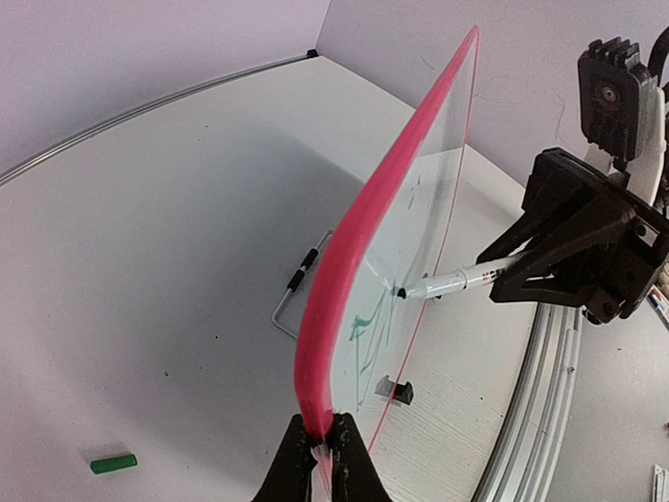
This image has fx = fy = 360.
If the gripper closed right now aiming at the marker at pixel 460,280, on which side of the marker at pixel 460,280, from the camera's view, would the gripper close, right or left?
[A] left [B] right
A
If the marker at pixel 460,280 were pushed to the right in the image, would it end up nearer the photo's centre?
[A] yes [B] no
B
